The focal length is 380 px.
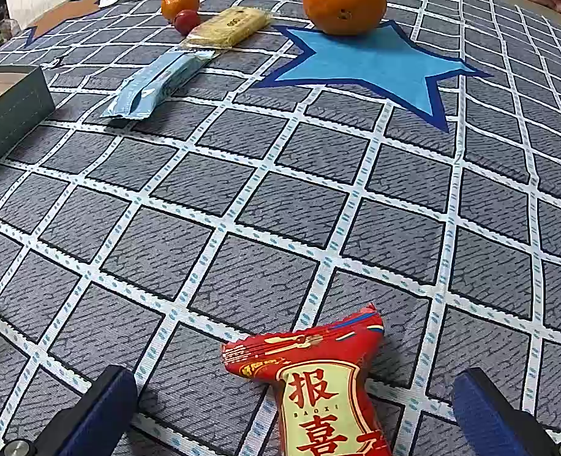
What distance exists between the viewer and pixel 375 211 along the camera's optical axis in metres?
0.149

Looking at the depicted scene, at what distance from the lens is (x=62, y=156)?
7.26 inches

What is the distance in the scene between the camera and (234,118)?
0.192 metres

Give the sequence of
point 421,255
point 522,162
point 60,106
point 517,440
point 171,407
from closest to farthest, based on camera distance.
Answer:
point 517,440 → point 171,407 → point 421,255 → point 522,162 → point 60,106

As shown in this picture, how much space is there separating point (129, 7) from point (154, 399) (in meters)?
0.422

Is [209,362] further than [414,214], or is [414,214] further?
[414,214]

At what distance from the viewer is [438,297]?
12.3cm

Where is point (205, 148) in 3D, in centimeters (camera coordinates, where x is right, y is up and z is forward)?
(-3.6, 3.9, 17.9)

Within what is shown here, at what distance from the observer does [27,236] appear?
147 mm

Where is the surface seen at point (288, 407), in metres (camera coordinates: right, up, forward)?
(0.002, -0.041, 0.079)

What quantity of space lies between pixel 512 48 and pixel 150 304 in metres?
0.367

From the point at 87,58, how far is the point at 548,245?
0.351 m

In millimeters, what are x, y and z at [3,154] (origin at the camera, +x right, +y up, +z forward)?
(-177, 52, 193)

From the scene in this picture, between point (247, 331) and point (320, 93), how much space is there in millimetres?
146

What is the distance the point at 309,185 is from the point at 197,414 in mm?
101

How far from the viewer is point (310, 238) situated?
0.462 feet

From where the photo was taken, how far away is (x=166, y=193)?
0.158 metres

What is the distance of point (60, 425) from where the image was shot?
69 mm

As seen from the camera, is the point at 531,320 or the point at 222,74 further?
the point at 222,74

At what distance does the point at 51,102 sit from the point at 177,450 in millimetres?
232

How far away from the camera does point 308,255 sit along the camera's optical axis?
0.446 ft

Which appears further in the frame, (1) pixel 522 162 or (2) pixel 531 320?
(1) pixel 522 162

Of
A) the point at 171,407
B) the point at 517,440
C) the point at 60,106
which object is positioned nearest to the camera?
the point at 517,440
